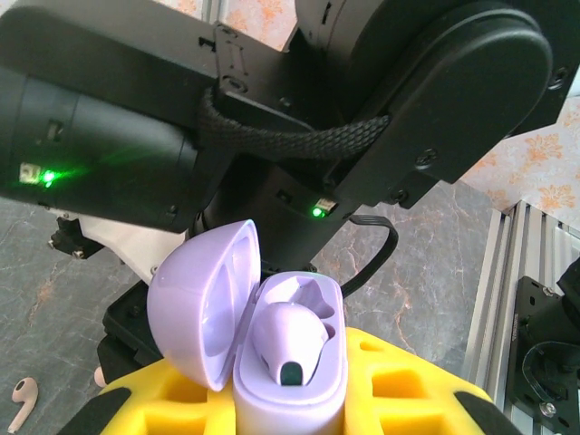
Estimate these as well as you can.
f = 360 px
Please report the distance between the lens and the point at <24, 159>.
=> 0.094 m.
For this image, determine the depth of the open lilac charging case seen at <292, 412>.
=> 0.054 m.
Say the depth of the point at <386, 325>.
=> 0.378 m.
Now find how far the point at <274, 217> is from the point at <480, 169>.
=> 0.647 m.
If you measured from the camera, would the point at <27, 388> or the point at <274, 217> be closer?
=> The point at <274, 217>.
Distance of the point at <203, 151> from the lens?
=> 0.108 m.
